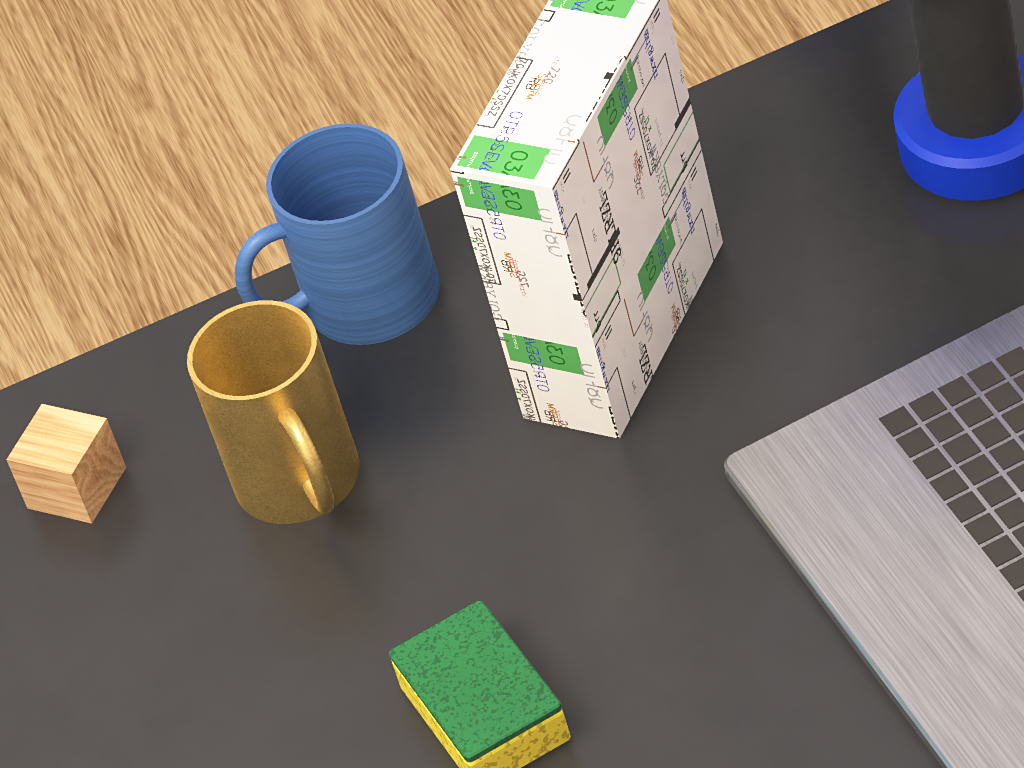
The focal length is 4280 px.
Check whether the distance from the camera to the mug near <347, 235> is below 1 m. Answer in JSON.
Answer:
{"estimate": false}
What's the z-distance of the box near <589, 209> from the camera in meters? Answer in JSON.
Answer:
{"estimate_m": 2.34}
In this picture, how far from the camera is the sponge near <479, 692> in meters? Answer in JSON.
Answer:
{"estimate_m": 2.30}
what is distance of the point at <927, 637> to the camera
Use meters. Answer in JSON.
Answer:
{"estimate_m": 2.29}
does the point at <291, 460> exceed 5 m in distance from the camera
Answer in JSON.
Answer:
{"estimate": false}
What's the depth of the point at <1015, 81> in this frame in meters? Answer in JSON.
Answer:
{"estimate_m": 2.49}
